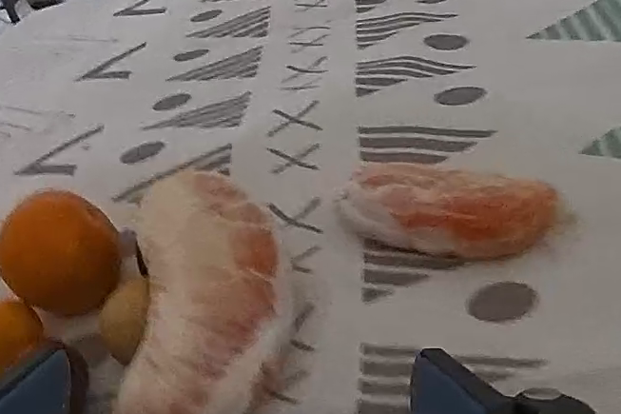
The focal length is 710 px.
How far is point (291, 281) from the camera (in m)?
0.200
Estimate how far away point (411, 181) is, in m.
0.205
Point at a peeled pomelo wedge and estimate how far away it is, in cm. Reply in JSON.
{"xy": [219, 269], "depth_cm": 19.0}
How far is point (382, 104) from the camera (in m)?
0.261
